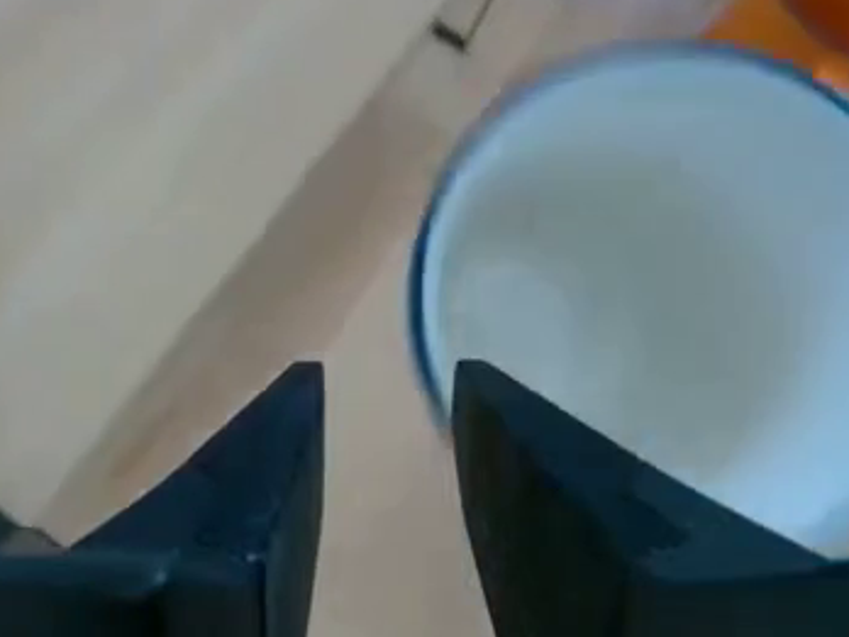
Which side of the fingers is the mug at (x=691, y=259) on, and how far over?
5.4 centimeters to the right
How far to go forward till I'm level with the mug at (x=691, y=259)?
2.9 centimeters
